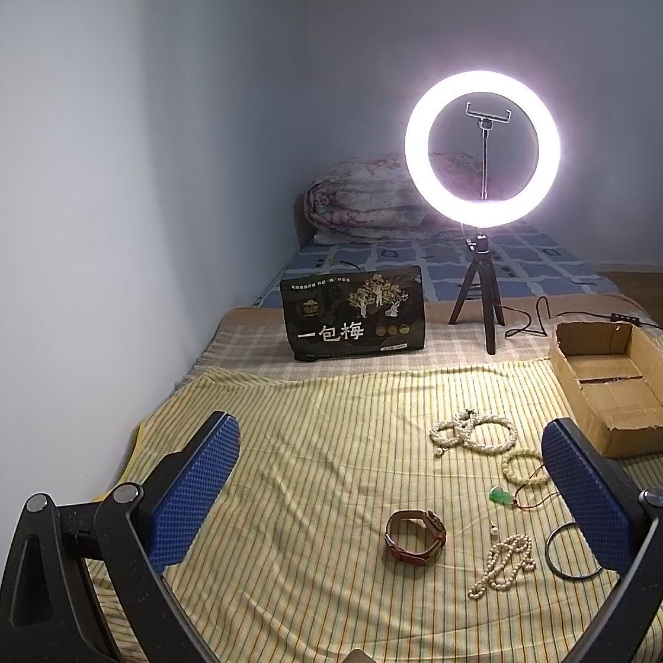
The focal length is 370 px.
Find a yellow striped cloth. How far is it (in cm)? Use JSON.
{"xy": [285, 580], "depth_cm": 26.9}
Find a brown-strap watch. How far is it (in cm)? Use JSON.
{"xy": [416, 558], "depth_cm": 28.0}
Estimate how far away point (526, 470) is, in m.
0.378
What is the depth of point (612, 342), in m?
0.554
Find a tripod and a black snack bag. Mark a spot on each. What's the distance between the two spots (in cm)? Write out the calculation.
Tripod: at (482, 266), depth ≈ 61.5 cm
Black snack bag: at (354, 312), depth ≈ 60.7 cm
Difference in the image plane ≈ 23.3 cm
Depth difference = 61.5 - 60.7 = 0.8 cm
Straight-line distance = sqrt(difference in the image plane^2 + depth difference^2) = sqrt(23.3^2 + 0.8^2) = 23.3 cm
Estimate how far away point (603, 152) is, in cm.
161.9
